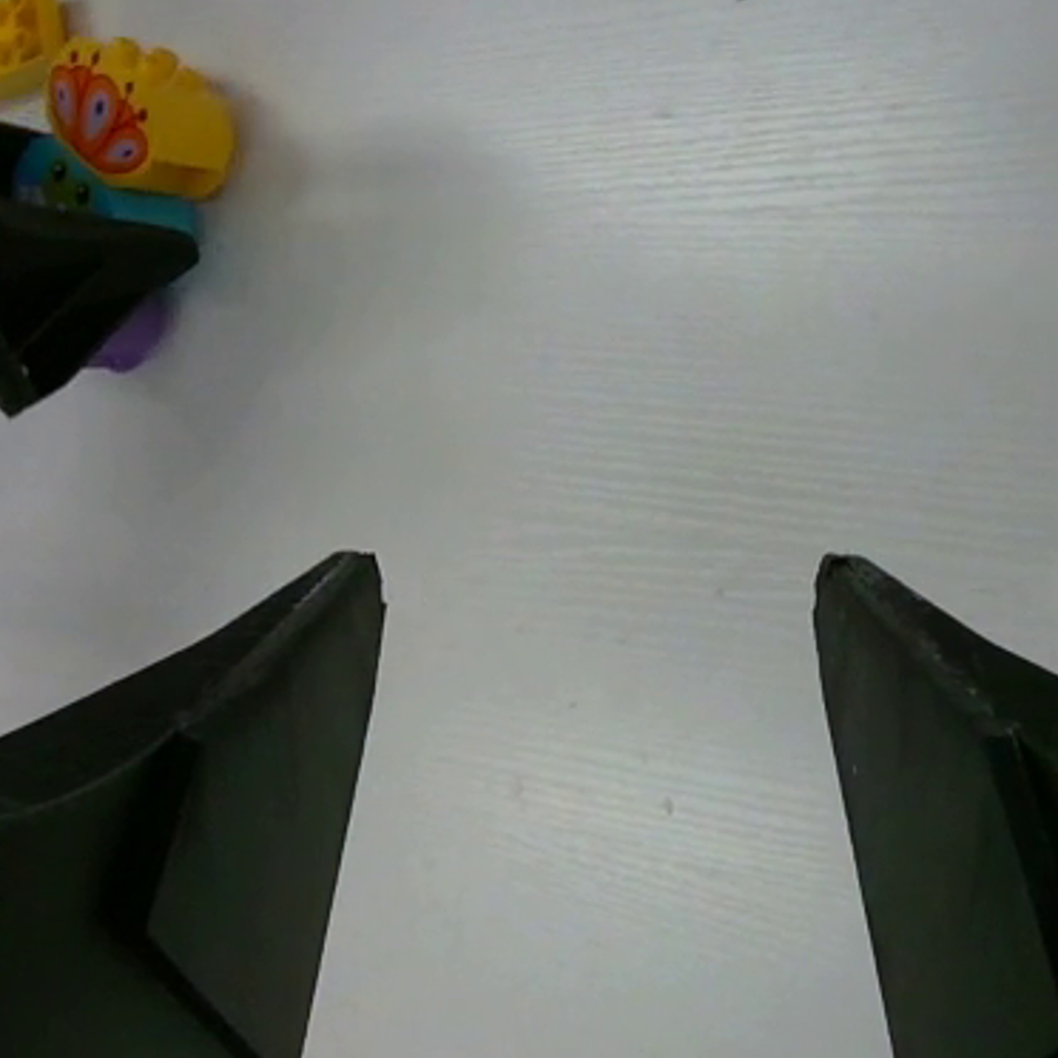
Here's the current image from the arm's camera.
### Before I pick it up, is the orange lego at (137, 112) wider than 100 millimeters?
No.

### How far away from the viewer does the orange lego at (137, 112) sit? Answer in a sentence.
The camera is separated from the orange lego at (137, 112) by 14.5 inches.

